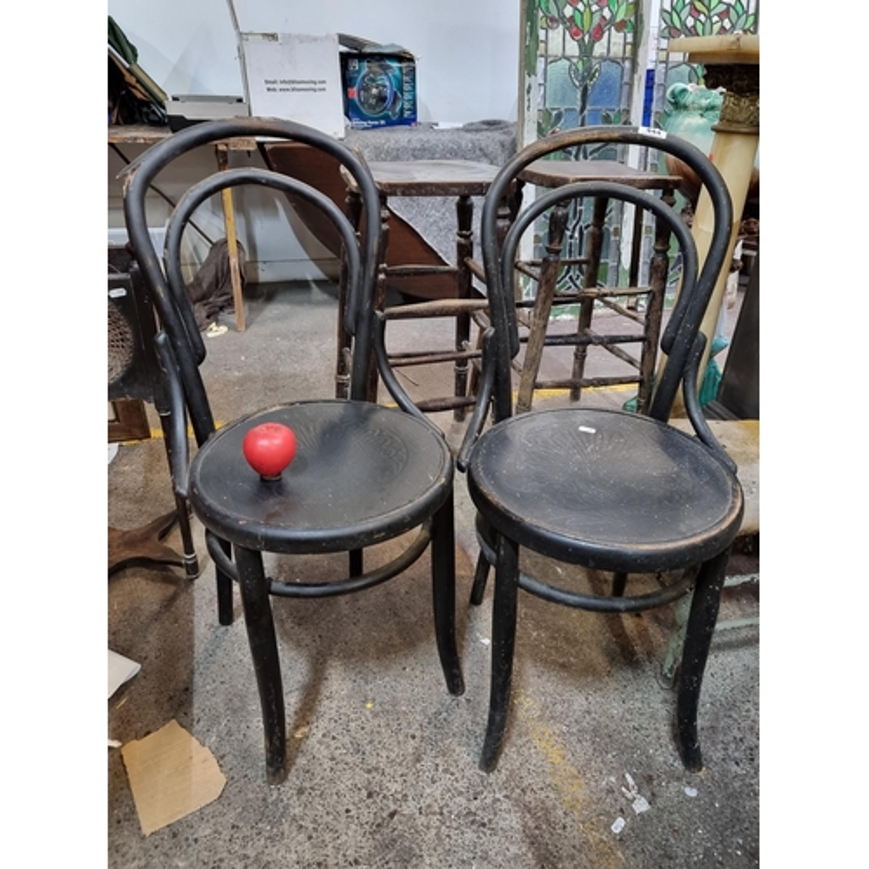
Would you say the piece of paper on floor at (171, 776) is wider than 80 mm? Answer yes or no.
yes
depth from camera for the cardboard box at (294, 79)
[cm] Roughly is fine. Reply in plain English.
The estimated depth of the cardboard box at (294, 79) from the camera is 291 cm.
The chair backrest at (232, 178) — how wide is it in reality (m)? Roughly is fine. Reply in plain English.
Width-wise, the chair backrest at (232, 178) comes in at 0.41 m.
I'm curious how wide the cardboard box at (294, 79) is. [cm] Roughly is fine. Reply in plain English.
The true width of the cardboard box at (294, 79) is 33 cm.
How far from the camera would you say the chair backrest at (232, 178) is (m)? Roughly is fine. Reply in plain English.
The z-distance from the camera to the chair backrest at (232, 178) is 1.46 m.
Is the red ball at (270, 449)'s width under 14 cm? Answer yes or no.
yes
